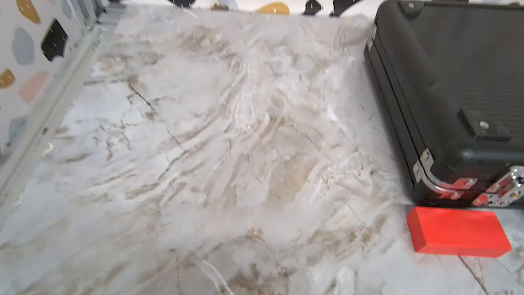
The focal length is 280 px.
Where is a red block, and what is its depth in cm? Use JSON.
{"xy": [452, 232], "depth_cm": 20.2}
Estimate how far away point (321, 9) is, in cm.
42.6
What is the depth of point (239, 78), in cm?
31.1
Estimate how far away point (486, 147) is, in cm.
18.0
